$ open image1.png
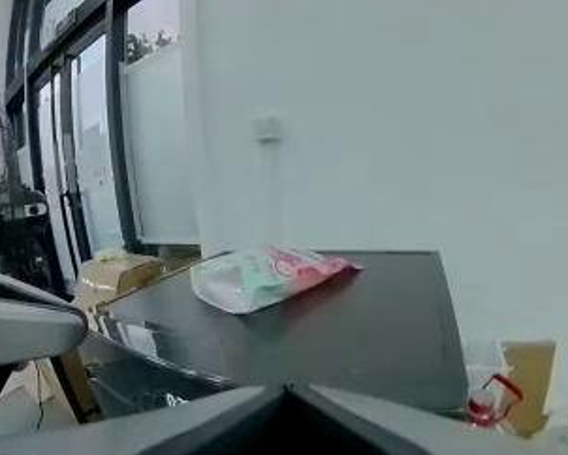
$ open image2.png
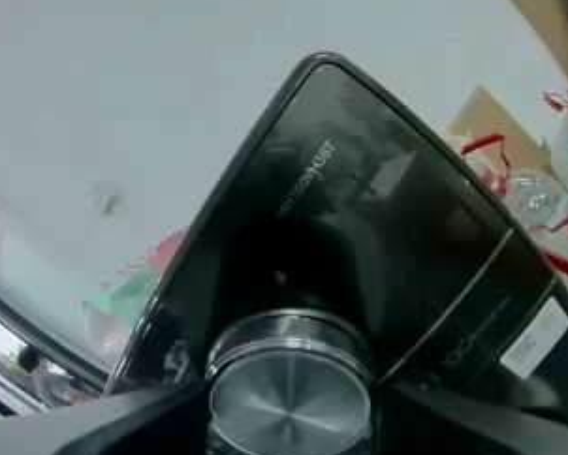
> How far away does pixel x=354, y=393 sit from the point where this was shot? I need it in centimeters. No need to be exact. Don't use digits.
eight centimetres
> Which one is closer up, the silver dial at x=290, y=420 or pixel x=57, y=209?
the silver dial at x=290, y=420
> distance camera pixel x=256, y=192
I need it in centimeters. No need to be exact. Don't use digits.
nine centimetres
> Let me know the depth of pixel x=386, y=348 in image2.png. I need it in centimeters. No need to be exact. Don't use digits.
eleven centimetres
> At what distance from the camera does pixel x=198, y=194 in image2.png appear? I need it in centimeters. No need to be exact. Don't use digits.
eighty-six centimetres
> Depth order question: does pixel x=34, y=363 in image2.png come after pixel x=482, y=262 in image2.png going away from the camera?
yep
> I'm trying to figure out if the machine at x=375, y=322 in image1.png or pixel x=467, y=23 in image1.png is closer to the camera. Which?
the machine at x=375, y=322 in image1.png
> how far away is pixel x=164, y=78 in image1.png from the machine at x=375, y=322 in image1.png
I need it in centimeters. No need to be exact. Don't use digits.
one hundred eighty-nine centimetres
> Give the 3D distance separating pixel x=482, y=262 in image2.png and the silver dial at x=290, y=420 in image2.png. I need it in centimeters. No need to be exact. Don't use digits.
nine centimetres
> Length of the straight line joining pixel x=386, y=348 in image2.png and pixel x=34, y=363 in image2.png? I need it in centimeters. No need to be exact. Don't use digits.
two hundred fifty-nine centimetres
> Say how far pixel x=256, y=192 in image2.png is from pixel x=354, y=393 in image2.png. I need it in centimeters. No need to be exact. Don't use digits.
seven centimetres
